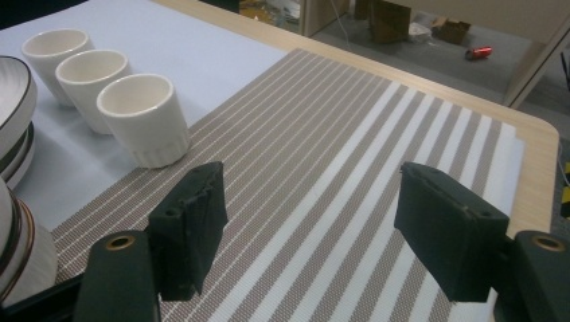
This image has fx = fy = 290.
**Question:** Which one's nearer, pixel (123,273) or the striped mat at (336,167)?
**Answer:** pixel (123,273)

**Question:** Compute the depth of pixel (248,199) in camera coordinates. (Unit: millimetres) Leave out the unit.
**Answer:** 262

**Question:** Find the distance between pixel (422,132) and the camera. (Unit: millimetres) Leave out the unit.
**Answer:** 326

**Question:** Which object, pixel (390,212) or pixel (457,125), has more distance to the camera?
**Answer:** pixel (457,125)

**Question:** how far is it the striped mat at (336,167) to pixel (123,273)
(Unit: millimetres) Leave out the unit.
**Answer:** 249

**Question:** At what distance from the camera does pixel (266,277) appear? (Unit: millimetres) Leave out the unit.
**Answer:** 217

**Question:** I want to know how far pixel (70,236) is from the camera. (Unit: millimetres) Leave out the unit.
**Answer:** 234

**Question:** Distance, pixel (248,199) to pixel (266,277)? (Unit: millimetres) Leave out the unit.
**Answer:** 71

